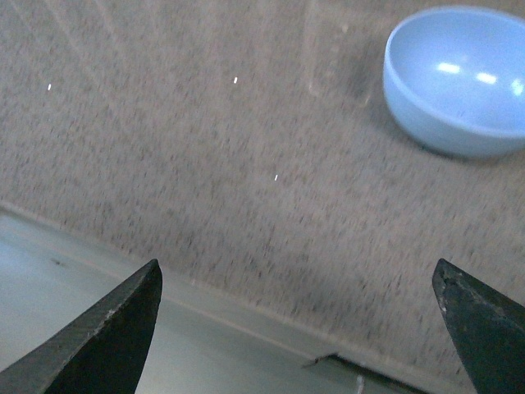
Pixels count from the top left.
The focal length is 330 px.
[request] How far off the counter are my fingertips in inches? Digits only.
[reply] 4.4
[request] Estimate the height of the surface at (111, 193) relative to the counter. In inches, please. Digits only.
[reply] 0.0
